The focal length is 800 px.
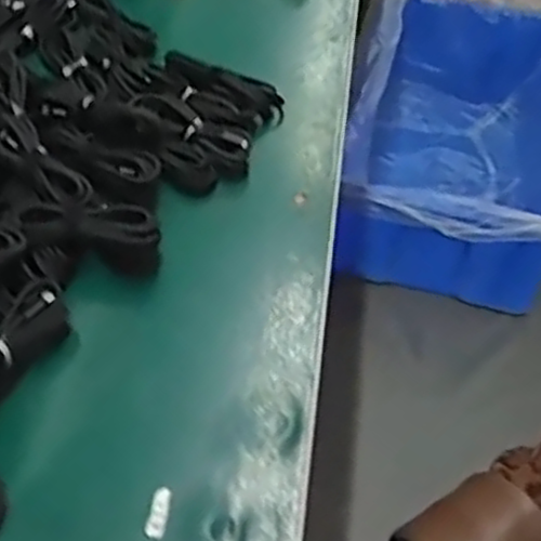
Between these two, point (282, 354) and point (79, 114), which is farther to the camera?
point (79, 114)

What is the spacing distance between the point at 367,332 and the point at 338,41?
0.73m

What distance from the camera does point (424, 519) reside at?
402mm

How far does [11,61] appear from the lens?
663 millimetres

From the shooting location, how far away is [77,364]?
564 millimetres

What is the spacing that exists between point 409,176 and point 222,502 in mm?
1265

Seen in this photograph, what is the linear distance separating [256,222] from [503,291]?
858 mm

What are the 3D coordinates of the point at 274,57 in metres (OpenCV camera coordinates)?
(0.004, -0.216, 0.811)

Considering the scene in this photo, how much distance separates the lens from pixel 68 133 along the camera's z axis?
63.9 centimetres

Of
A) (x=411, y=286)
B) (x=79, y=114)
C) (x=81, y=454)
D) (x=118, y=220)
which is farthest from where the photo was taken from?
(x=411, y=286)

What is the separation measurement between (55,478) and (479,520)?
257mm

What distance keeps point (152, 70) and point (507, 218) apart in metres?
0.75

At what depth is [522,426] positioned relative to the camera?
138.1 centimetres

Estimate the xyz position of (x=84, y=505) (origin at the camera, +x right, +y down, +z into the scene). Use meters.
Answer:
(-0.114, 0.144, 0.489)

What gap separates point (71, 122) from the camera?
0.64 m

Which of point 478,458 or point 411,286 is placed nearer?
point 478,458

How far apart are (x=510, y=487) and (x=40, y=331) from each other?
1.047ft

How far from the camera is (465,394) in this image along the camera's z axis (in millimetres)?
1399

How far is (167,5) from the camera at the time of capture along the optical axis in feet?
2.65

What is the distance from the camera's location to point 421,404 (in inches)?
53.80

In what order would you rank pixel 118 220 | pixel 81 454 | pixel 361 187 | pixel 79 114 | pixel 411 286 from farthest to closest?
pixel 411 286 → pixel 361 187 → pixel 79 114 → pixel 118 220 → pixel 81 454

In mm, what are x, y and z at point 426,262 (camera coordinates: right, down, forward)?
(268, -14, 1371)
